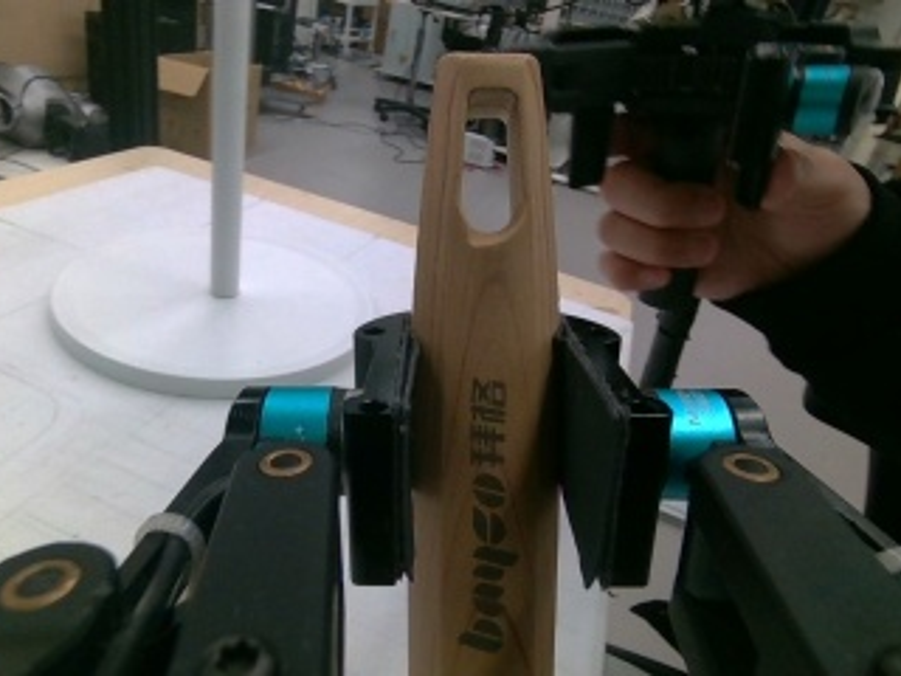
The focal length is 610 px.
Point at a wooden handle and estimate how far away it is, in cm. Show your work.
Position in the image: (485, 294)
Endpoints: (421, 364), (551, 366)
Size in pixels = sqrt((551 - 421)**2 + (366 - 364)**2) = 130 px
Real size ~ 1.8 cm
Distance from the camera = focal length * real size / size in pixels = 610 * 1.8 / 130 = 8.4 cm
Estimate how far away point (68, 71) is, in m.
2.918
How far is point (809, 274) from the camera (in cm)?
26.3
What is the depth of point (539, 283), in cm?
8.3
